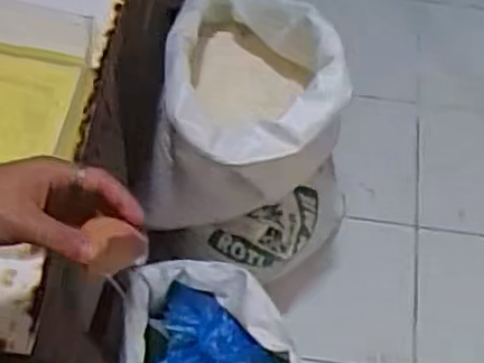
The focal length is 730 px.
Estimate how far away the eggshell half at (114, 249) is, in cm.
48.3
